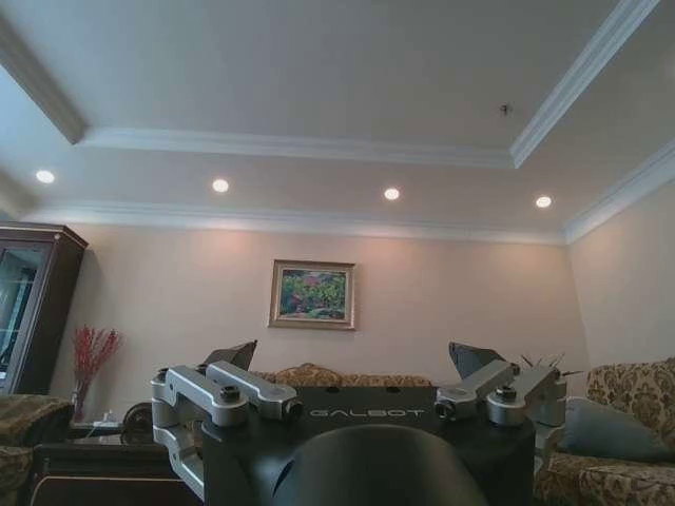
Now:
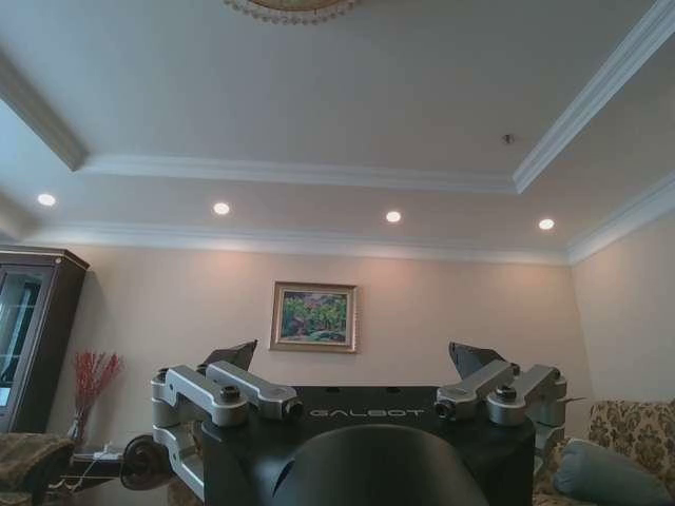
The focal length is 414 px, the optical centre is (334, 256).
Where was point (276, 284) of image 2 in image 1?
[275, 262]
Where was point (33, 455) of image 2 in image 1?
[33, 413]
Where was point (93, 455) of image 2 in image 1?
[92, 424]
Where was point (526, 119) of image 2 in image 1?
[524, 88]
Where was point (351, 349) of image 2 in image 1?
[350, 326]
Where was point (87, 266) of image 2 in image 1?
[85, 244]
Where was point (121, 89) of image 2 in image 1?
[121, 55]
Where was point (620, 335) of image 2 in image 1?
[617, 310]
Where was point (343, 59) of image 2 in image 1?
[342, 23]
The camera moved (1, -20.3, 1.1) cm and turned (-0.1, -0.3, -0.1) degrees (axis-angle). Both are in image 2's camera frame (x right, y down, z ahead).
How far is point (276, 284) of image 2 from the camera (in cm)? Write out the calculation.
Match in image 1: (275, 262)
Lens distortion: small
Corrected for the turn = (275, 262) rotated by (0.1, 0.3, 0.1) degrees = (277, 261)
Parallax in y = 261 − 284 = -23 px
Pixels from centre = 261 − 256 = 5 px
Depth = (focal length × move down − pixels from centre × move ahead) ÷ parallax = (414 × (-20.3) − 5 × 1.1) ÷ (-23) = (-8404.2 − 5.5) ÷ (-23) = -8409.7 ÷ (-23) = 365.6 cm
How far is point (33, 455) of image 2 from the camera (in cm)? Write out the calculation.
Match in image 1: (33, 413)
Lens distortion: small
Corrected for the turn = (33, 413) rotated by (0.1, 0.3, 0.1) degrees = (36, 411)
Parallax in y = 411 − 455 = -44 px
Pixels from centre = 411 − 256 = 155 px
Depth = (focal length × move down − pixels from centre × move ahead) ÷ parallax = (414 × (-20.3) − 155 × 1.1) ÷ (-44) = (-8404.2 − 170.5) ÷ (-44) = -8574.7 ÷ (-44) = 194.9 cm
